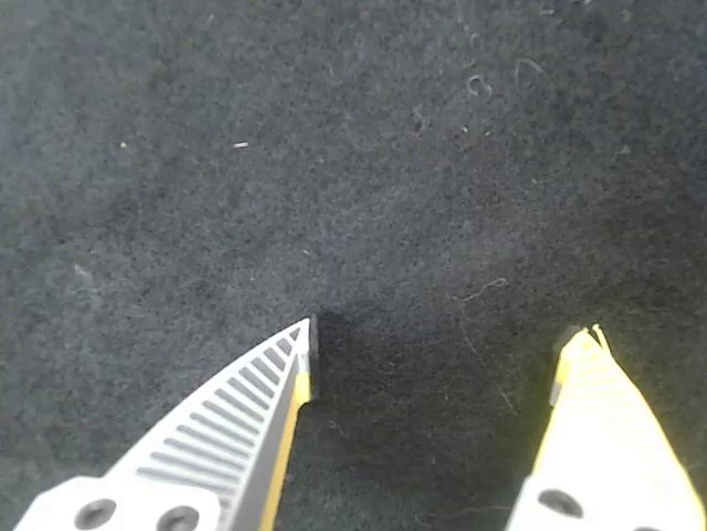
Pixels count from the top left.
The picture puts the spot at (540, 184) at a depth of 117 millimeters.
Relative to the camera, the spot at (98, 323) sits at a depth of 124 millimeters.
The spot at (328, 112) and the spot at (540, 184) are 52 millimeters apart.
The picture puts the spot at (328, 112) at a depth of 116 millimeters.
